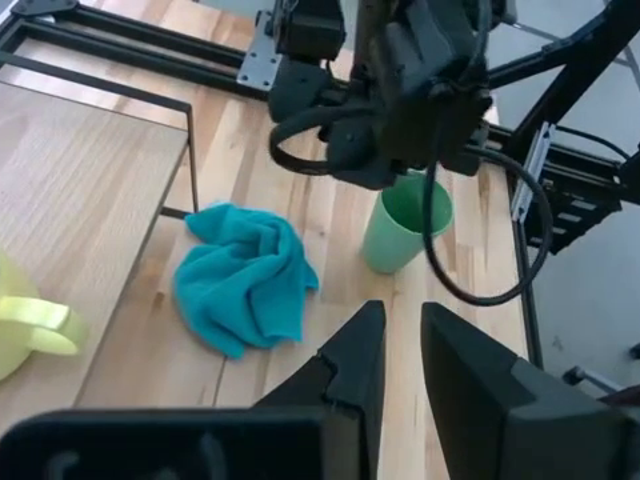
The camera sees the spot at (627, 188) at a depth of 70.1 cm.
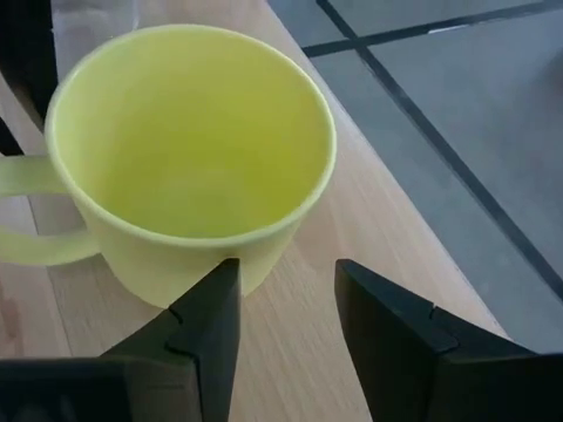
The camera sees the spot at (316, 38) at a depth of 193.7 cm.
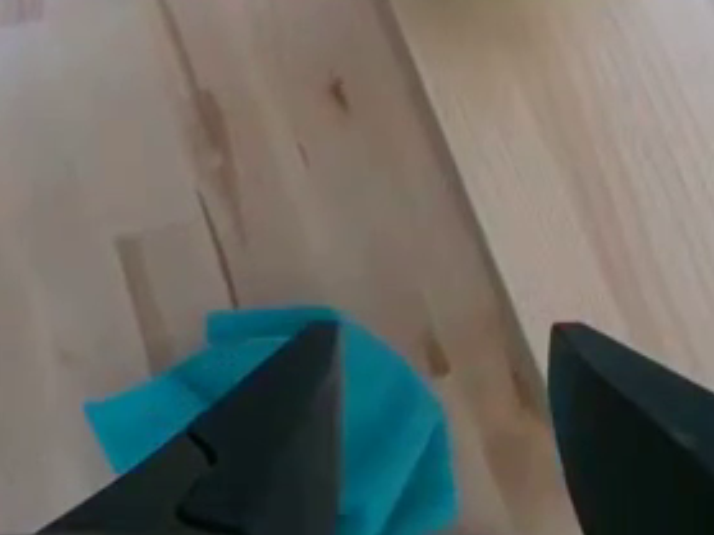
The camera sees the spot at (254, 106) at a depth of 42.6 cm.
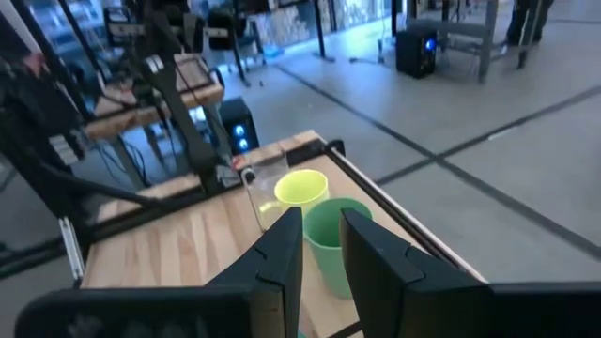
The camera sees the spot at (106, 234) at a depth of 84.0 cm.
